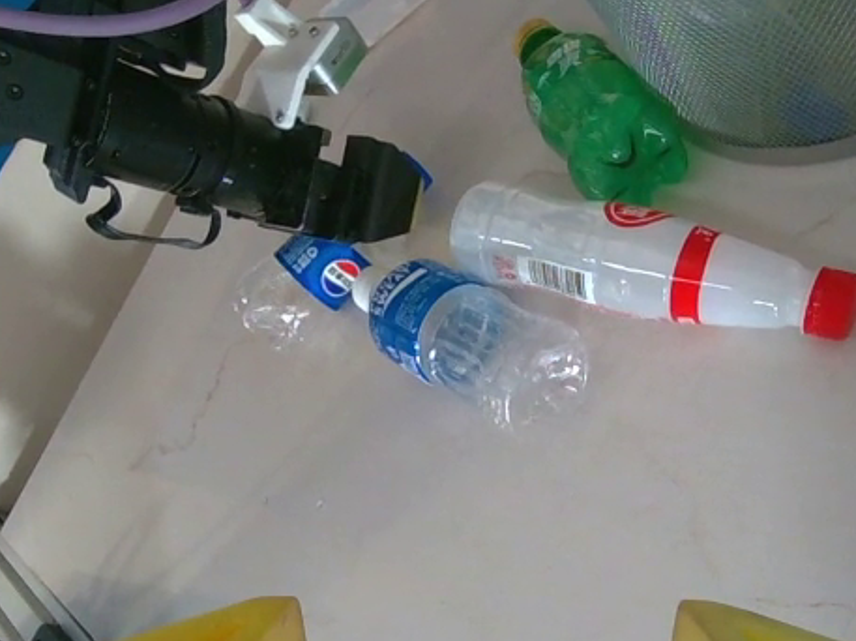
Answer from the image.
A point one quarter of the way from the red cap at pixel [838, 291] toward the crushed blue-labelled bottle at pixel [516, 362] lies on which side of the red cap at pixel [838, 291], left or right?
Answer: left
Which thirds line would the red cap at pixel [838, 291] have to cross the centre of the frame to reach: right or left?
Answer: left
Suppose the photo fades out column by column, beginning on the right. Is the green bottle at pixel [617, 135] gone before the middle of the picture?
Answer: yes
Ranking the objects by how close they appear to the image's bottom edge, closest first, does the green bottle at pixel [617, 135] rank above the crushed blue-labelled bottle at pixel [516, 362]?
Answer: no
